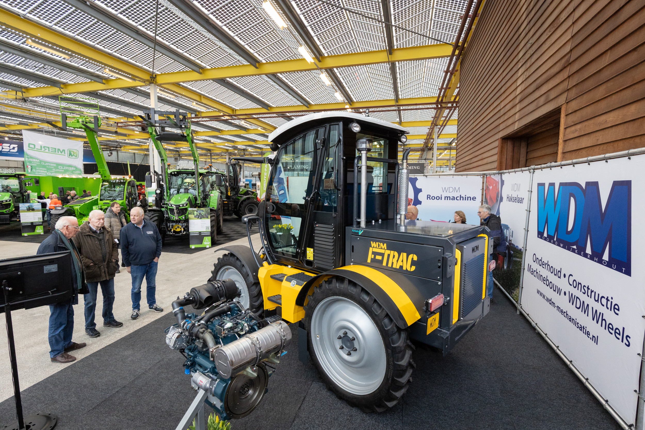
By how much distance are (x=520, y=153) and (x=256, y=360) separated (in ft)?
18.5

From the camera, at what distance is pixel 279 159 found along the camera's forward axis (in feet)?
10.6

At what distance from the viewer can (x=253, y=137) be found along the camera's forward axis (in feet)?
67.4

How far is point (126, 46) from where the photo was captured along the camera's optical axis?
7.22 meters

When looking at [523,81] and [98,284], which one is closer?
[98,284]

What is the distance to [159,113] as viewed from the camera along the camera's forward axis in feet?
26.6

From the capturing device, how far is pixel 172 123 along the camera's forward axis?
8.17 m

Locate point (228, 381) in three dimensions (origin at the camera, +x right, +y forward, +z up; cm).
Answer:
(-62, 195, -110)

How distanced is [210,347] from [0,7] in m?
8.26

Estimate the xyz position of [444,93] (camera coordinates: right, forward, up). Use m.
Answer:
(4.25, 10.32, 4.22)

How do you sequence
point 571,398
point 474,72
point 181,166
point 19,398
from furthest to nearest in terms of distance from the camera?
point 181,166
point 474,72
point 571,398
point 19,398

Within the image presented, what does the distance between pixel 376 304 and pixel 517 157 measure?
4816 mm

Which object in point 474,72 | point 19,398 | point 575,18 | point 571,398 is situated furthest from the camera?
point 474,72

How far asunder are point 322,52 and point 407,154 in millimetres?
5852

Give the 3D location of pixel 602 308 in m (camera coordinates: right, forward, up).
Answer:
(2.30, 2.44, -0.77)

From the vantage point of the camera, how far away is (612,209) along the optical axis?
7.72ft

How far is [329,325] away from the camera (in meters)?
2.62

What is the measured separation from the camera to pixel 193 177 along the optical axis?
10.7 metres

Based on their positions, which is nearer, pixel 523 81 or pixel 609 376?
pixel 609 376

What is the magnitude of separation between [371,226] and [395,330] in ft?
3.11

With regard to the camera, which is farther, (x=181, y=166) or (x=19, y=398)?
(x=181, y=166)

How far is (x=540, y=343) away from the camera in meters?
3.42

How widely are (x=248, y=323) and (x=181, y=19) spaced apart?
6.48 metres
